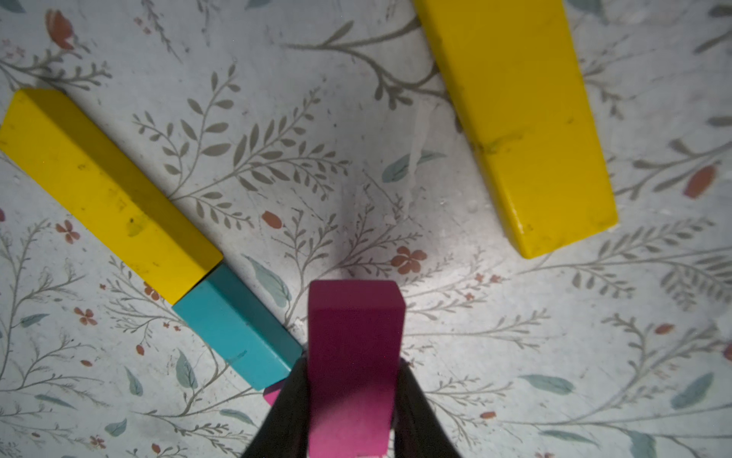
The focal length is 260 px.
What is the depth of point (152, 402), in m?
0.177
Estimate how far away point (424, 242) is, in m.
0.109
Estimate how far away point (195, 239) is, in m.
0.115
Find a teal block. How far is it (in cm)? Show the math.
Position in the image: (222, 310)
Edges: (218, 352), (265, 307)
Size in the image = √((265 − 218)² + (352 − 307)²) = 65 px
Physical size ≈ 3.1 cm
Depth = focal length × physical size ÷ size in the image = 260 × 3.1 ÷ 65 = 12.4 cm
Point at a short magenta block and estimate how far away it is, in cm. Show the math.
Position in the image: (357, 310)
Edges: (307, 368), (398, 369)
Size in the image = √((398 − 307)² + (369 − 368)²) = 91 px
Physical size ≈ 2.8 cm
Depth = focal length × physical size ÷ size in the image = 260 × 2.8 ÷ 91 = 8.0 cm
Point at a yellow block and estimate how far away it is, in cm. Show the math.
Position in the image: (52, 140)
Edges: (79, 220), (131, 162)
Size in the image = √((131 − 79)² + (220 − 162)²) = 78 px
Physical size ≈ 3.2 cm
Depth = focal length × physical size ÷ size in the image = 260 × 3.2 ÷ 78 = 10.7 cm
